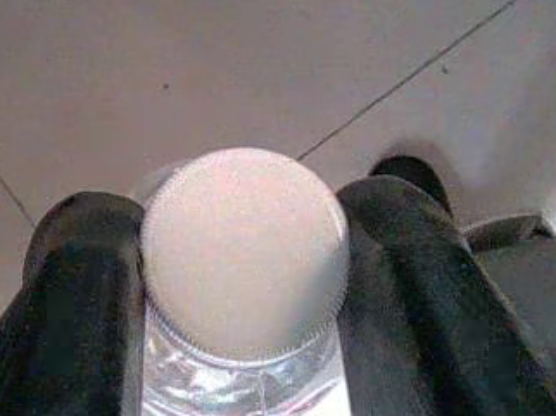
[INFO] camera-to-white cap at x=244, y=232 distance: 9 cm
